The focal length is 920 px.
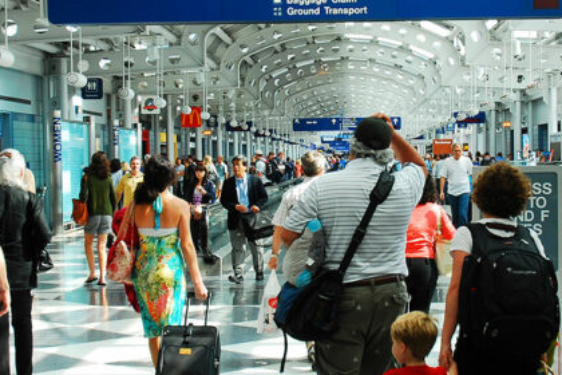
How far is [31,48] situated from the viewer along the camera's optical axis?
21012 millimetres

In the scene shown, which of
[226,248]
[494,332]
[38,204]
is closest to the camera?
[494,332]

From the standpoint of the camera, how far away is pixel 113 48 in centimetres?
2290

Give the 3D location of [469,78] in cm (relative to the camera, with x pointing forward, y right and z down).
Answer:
(2905, 596, -346)

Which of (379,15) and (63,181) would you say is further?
(63,181)

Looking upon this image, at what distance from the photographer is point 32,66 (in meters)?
21.2

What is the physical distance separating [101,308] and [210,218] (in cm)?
404

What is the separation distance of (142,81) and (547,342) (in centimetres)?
2538

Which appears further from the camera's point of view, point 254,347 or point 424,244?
point 254,347

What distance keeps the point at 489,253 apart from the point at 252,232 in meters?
7.52

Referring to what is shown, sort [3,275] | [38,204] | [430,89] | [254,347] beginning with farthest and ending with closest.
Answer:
[430,89], [254,347], [38,204], [3,275]

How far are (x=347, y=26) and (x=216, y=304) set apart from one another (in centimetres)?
2105

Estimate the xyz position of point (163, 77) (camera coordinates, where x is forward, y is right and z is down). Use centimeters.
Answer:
(2857, -360, -341)

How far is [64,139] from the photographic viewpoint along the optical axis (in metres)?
18.7

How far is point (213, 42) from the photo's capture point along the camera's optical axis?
27.3m

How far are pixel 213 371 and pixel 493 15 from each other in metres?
7.31

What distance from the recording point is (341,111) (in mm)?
79168

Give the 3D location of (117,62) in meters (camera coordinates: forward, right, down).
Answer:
(21.79, -3.84, -2.94)

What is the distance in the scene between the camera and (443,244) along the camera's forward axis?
6.28 metres

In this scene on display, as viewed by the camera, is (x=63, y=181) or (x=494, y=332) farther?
(x=63, y=181)

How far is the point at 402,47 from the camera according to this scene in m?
34.3

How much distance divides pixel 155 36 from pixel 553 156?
10.3 meters

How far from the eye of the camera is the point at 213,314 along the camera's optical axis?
8.91 m
